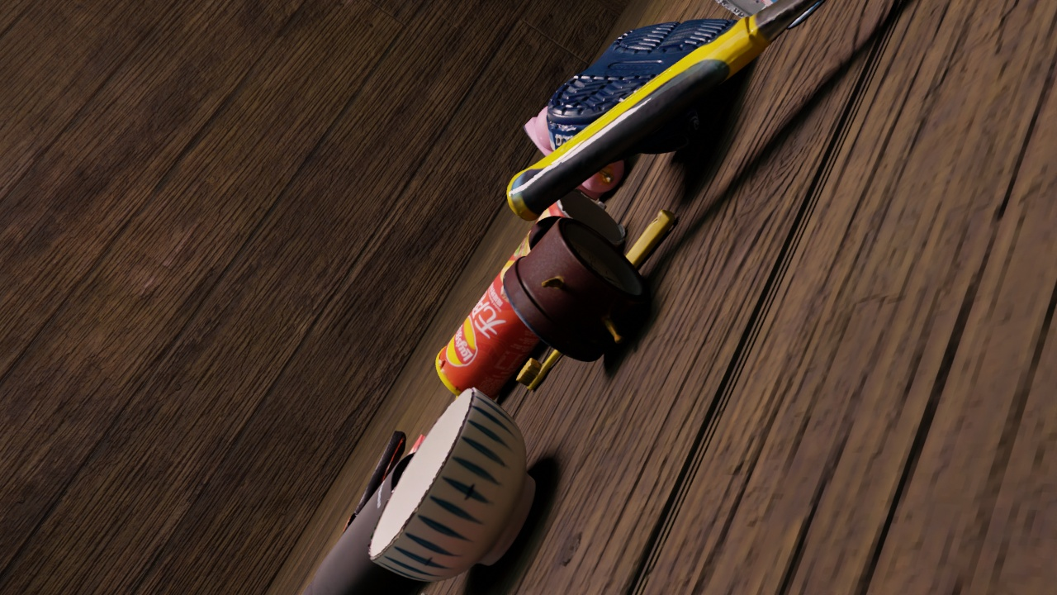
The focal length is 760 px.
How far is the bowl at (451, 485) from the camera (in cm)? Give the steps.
Edge pixels: (494, 401), (400, 575)
Physical size across the view: about 12.0 cm
Apparent size = sqrt((494 - 400)^2 + (575 - 401)^2) = 198 px
Distance from the camera = focal length * physical size / apparent size = 760 * 12.0 / 198 = 46.1 cm
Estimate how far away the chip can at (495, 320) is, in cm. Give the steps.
Edge pixels: (603, 204), (449, 391)
Physical size across the view: about 21.6 cm
Apparent size = sqrt((603 - 449)^2 + (391 - 204)^2) = 242 px
Distance from the camera = focal length * physical size / apparent size = 760 * 21.6 / 242 = 67.8 cm
